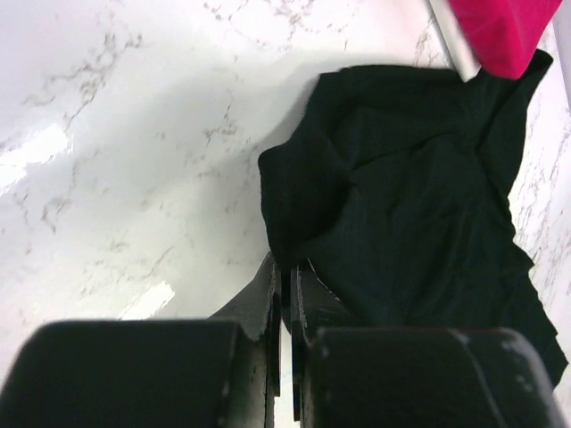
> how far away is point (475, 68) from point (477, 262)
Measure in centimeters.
About 22.1 cm
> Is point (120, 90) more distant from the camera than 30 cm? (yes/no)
No
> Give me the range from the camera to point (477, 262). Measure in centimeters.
About 41.8 cm
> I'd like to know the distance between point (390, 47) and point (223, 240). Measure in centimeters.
About 23.6 cm
